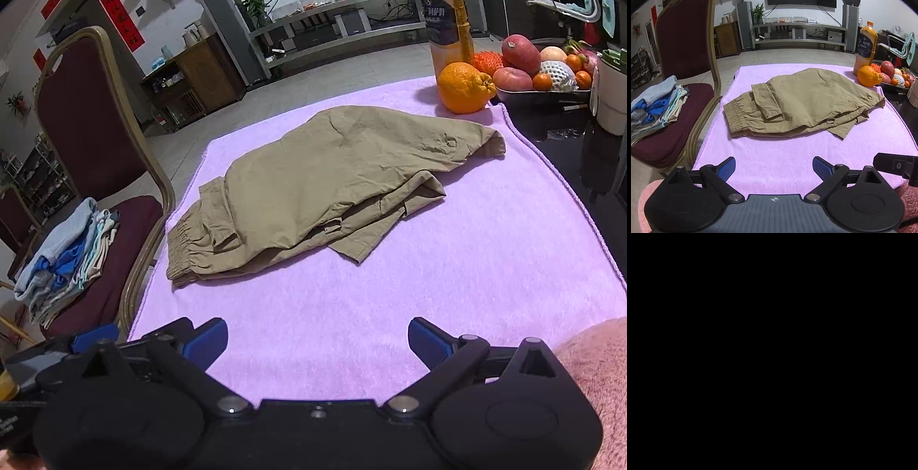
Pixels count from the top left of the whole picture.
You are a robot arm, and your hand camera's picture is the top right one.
Estimate the distance that separates the purple towel located at (774, 154) and pixel (812, 68).
36.8 centimetres

What distance is the purple towel located at (774, 154) from the camera at?
29.1 centimetres

How far does the camera sit from the juice bottle located at (866, 46)?
39.4 centimetres

Is it the maroon chair located at (696, 101) or pixel (822, 191) that's closer to the camera?
pixel (822, 191)

How far away does pixel (824, 111) sit from the point where this was shot?
32.8 centimetres

Distance of pixel (706, 106) from camera < 20 centimetres?
no

Answer this for the image: pixel (850, 59) closer to the camera than pixel (684, 120)?
no

Pixel (812, 68) is it farther from camera than pixel (794, 121)?
yes

